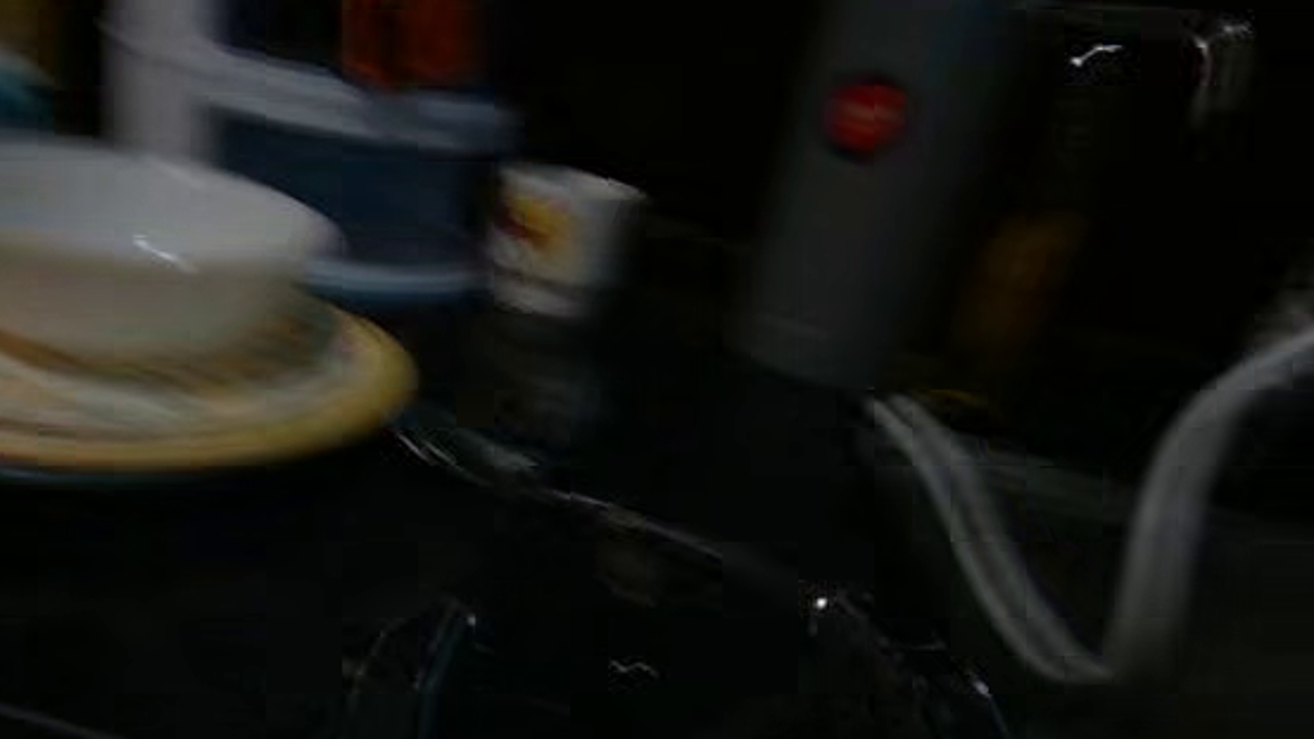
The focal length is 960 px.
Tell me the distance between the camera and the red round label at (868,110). Approx. 53.4 cm
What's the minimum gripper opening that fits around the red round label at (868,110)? Approx. 4.3 cm
